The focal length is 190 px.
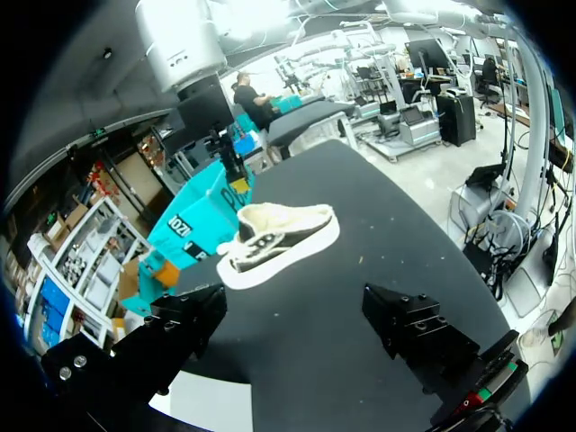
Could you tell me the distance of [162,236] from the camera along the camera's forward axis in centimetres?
45.0

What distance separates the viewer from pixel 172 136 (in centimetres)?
19.6

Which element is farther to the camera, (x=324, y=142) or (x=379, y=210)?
(x=324, y=142)

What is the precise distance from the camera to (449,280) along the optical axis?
0.631ft

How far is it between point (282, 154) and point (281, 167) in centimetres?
69.7

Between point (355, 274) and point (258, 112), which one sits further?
point (258, 112)

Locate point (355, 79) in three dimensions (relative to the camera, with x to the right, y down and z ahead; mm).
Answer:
(1176, -2714, 2736)

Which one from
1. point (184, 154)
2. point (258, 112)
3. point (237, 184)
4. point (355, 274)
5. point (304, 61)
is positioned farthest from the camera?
point (184, 154)

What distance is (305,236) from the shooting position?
33.5cm

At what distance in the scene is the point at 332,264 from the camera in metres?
0.318

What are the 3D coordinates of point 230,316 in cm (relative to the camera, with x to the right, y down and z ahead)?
(-12.4, 18.5, 32.6)

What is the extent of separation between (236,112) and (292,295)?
196.3 cm

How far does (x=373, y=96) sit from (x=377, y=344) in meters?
3.949

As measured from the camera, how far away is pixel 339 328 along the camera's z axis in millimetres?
230

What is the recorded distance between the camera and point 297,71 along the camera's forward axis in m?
1.208

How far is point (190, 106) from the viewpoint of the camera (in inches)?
6.92

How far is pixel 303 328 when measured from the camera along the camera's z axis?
0.829 ft

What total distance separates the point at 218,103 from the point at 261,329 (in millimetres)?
341

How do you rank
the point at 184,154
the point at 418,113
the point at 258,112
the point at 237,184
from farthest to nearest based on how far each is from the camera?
1. the point at 184,154
2. the point at 258,112
3. the point at 418,113
4. the point at 237,184

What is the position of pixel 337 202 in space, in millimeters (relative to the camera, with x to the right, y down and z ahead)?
(99, -44, 430)

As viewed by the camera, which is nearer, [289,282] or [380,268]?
[380,268]

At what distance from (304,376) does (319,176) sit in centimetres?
50.3

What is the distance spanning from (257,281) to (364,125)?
3.093 meters
